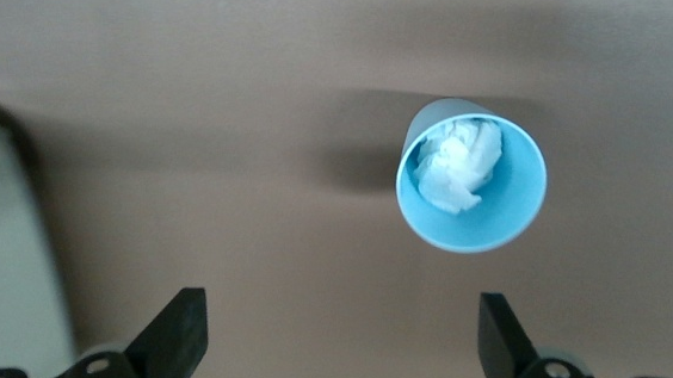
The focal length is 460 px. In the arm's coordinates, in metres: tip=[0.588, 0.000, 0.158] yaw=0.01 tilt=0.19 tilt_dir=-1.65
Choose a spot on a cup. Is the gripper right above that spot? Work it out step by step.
Cup: at (470, 175)
Where the gripper would land: (361, 166)
Gap right in the image ≈ 0.068 m
Gap up in the image ≈ 0.008 m
Image right, in the arm's axes = (cos(yaw), sin(yaw)) = (cos(0.01), sin(0.01)) = (1.000, 0.010)
Image up, in the arm's axes = (-sin(yaw), cos(yaw)) = (-0.010, 1.000)
Move = gap right × image right + gap up × image up = 0.068 × (1.000, 0.010) + 0.008 × (-0.010, 1.000) = (0.068, 0.009) m
Target = tip + move = (0.588, 0.000) + (0.068, 0.009) = (0.656, 0.009) m
Length of the move = √(0.068² + 0.009²) = 0.069 m
Lined up (within 0.02 m)? 0.069 ≥ 0.02, so no
